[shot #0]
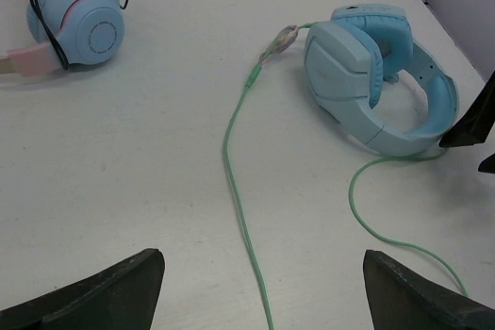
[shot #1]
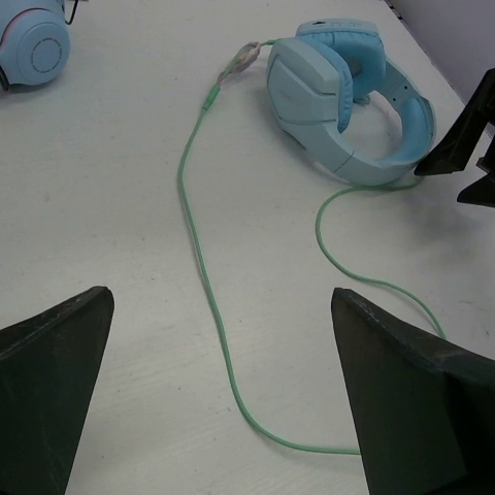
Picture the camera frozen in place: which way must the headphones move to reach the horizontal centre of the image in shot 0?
left
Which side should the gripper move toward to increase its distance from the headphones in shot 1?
left
